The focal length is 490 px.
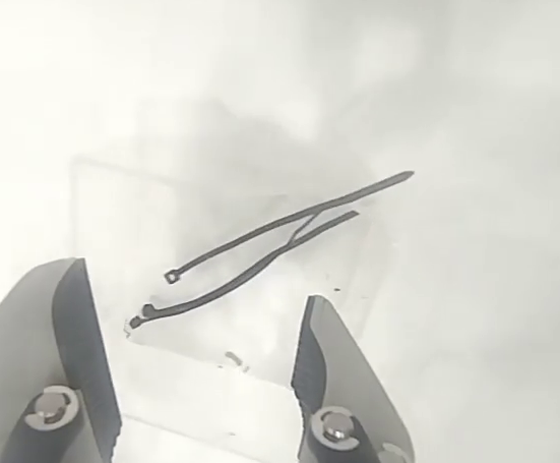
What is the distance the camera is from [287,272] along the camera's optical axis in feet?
0.602

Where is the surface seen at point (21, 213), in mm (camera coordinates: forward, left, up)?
(192, 107, 9)

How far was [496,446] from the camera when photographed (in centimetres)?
19.2

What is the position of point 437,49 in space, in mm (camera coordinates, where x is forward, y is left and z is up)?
(155, -44, 51)

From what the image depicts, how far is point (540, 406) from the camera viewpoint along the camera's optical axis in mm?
184

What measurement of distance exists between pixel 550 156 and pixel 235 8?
0.104 metres

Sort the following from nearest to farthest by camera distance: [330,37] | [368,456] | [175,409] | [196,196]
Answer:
[368,456]
[330,37]
[196,196]
[175,409]

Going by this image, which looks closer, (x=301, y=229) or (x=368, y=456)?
(x=368, y=456)

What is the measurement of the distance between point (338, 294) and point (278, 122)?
0.210 feet

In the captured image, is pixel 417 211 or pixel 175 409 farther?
pixel 175 409

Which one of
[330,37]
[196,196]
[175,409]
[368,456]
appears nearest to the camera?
[368,456]

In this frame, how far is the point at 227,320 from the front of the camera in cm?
19.4

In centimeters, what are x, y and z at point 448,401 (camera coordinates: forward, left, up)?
(18.9, -6.5, -6.5)

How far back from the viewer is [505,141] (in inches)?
6.28

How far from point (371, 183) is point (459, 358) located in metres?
0.073

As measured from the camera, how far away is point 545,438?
18.7cm

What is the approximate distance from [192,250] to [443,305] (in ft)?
0.304

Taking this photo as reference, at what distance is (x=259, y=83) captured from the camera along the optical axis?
16.5 centimetres

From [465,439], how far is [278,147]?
0.441 ft

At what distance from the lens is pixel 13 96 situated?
0.581 ft

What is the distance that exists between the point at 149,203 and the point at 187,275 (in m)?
0.032

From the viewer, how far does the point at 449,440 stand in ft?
0.637

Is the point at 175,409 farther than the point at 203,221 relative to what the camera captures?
Yes
